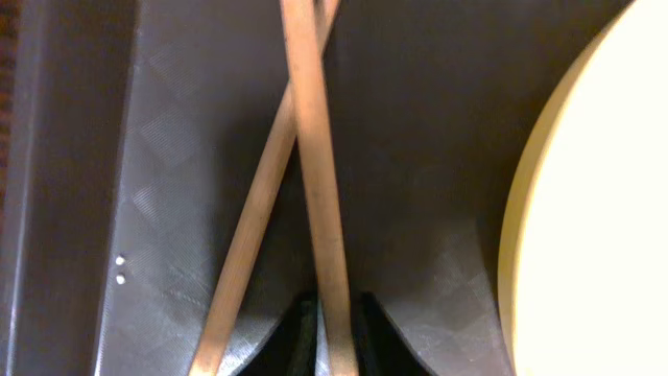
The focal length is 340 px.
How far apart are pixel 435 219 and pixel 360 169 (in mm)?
26

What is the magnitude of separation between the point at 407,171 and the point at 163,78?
0.222ft

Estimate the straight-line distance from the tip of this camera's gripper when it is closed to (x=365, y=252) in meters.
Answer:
0.018

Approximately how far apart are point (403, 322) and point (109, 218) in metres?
0.086

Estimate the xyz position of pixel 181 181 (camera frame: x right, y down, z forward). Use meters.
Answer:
(-0.040, -0.002, 0.088)

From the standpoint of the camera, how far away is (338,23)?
0.085 meters

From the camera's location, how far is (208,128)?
87 mm

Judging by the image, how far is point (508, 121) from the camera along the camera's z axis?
0.095 metres

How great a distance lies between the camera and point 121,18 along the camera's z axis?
8.0 cm

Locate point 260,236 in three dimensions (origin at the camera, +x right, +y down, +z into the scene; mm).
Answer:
(-19, 12, 86)

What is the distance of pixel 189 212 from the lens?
3.51 inches

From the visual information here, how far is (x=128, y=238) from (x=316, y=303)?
0.171 feet

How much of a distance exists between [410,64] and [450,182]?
0.034m

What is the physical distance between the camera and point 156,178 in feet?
0.286

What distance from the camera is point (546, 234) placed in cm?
8.4

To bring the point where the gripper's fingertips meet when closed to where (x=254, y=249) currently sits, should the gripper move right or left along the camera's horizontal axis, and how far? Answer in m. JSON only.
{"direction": "left", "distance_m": 0.020}

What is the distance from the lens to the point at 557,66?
0.306 ft

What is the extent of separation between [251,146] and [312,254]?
33mm

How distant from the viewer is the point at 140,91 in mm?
84

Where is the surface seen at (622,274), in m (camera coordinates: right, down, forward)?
(0.077, 0.023, 0.091)

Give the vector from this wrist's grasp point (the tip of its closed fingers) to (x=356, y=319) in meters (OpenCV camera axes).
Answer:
(0.006, 0.001, -0.006)
